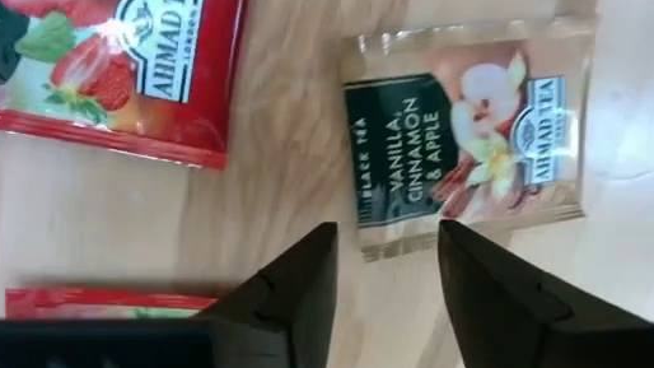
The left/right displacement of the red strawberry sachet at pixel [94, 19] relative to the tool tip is 7.1 centimetres to the left.
